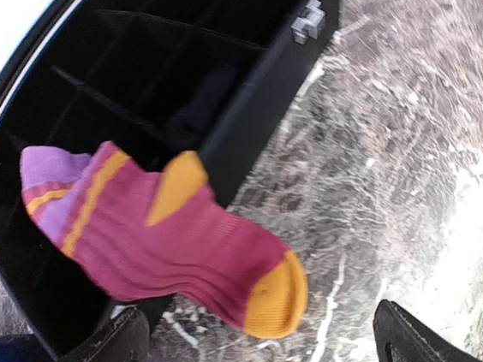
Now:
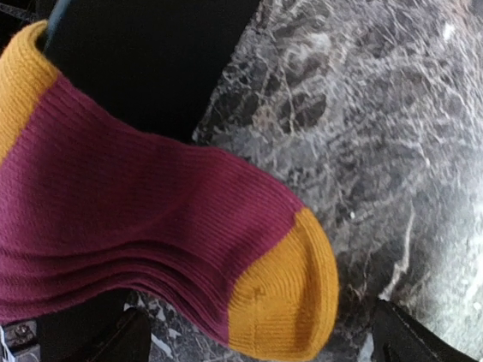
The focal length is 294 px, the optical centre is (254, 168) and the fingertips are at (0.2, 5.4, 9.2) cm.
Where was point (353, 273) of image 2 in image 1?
[313, 285]
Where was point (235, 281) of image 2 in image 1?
[251, 286]
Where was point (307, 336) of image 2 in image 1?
[290, 316]
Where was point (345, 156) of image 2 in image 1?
[311, 225]
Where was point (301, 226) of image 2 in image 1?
[287, 259]
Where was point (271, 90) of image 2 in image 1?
[275, 189]
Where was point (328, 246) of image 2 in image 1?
[302, 269]
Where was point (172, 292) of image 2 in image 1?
[209, 297]
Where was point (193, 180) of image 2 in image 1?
[229, 233]
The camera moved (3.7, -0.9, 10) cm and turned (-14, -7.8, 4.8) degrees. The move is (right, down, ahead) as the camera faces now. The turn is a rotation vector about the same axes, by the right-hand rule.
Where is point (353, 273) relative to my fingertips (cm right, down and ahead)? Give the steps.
In image 1: (313, 285)
Lens distortion: too large to triangulate
Depth by eye ≈ 9.9 cm
Right of the camera ≈ 3.6 cm
Down from the camera ≈ 3.8 cm
Offset = (right, down, depth) - fingertips = (3.6, 3.8, 9.9) - (0.2, 5.4, 9.2) = (3.4, -1.6, 0.7) cm
Would closing now pinch that exact spot? maybe
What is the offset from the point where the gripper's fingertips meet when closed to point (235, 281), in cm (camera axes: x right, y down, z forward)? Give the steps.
In image 1: (251, 286)
Lens distortion: too large to triangulate
Depth by eye ≈ 10.3 cm
Right of the camera ≈ -0.7 cm
Down from the camera ≈ 4.2 cm
Offset = (right, down, depth) - fingertips = (-0.7, 4.2, 10.3) - (0.2, 5.4, 9.2) = (-0.9, -1.2, 1.1) cm
Would closing now pinch that exact spot? maybe
